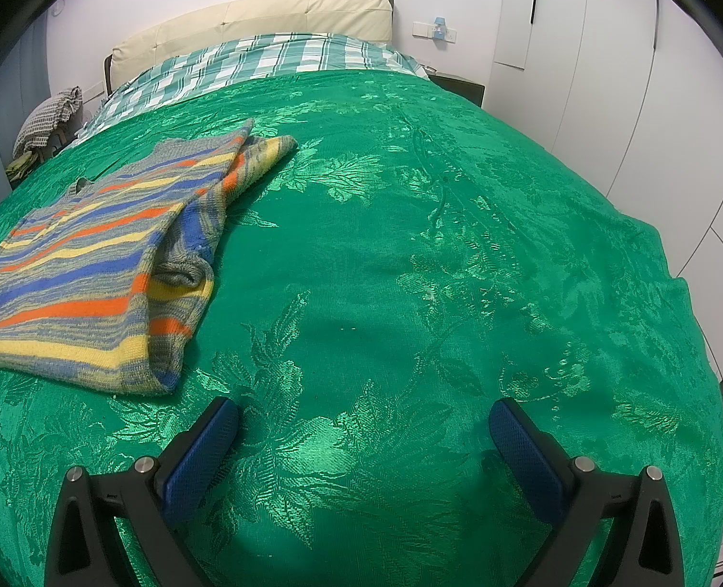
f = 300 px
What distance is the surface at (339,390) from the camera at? Approximately 9.9cm
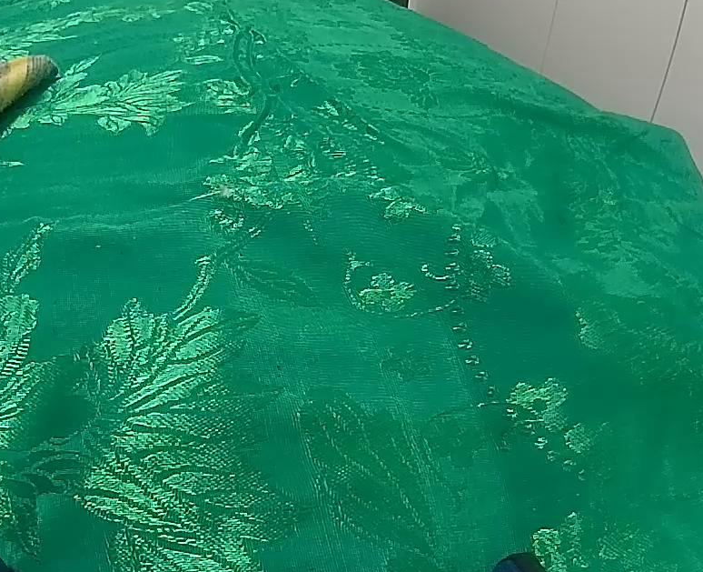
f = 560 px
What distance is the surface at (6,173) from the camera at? Approximately 18.4cm
